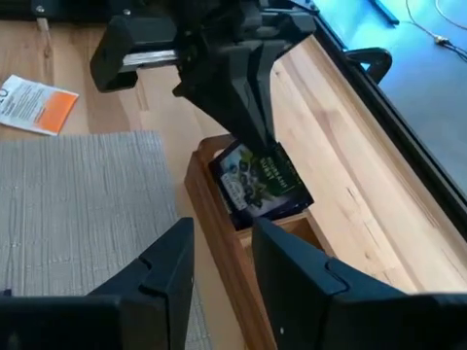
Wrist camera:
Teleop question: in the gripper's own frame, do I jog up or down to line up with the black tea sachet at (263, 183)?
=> Down
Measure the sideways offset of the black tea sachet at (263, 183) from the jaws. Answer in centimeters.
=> Right: 4.1 centimetres
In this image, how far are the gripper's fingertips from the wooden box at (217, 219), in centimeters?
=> 14.3 centimetres
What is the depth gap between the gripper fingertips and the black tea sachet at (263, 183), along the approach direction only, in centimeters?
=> 14.5 centimetres
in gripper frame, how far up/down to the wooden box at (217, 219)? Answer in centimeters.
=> Down: 6.5 centimetres
